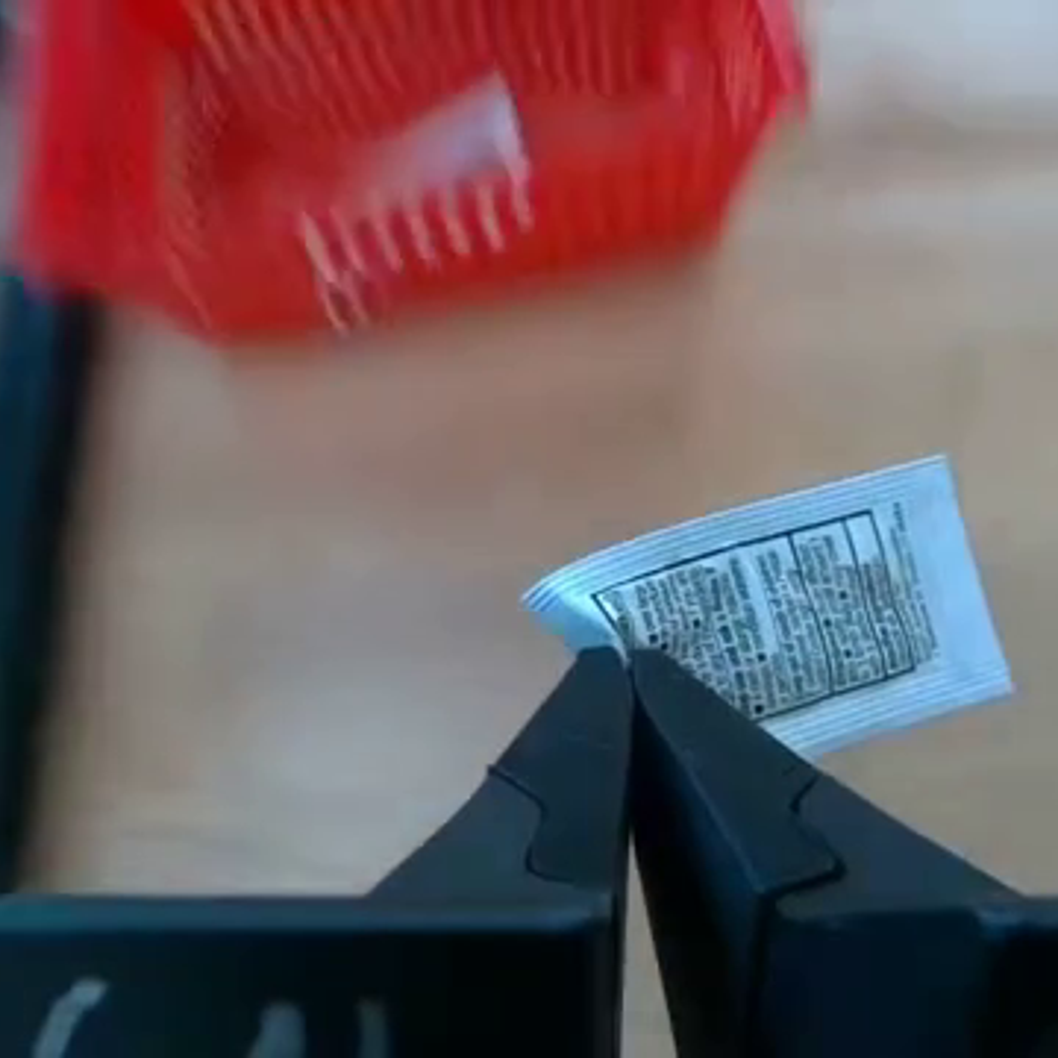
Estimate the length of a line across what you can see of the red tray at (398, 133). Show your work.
Real size ~ 14.1 cm
Edges: (24, 170), (745, 170)
Size in pixels = 745 - 24 = 721 px
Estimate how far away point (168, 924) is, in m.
0.034
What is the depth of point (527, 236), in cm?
20.1
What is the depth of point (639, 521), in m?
0.201
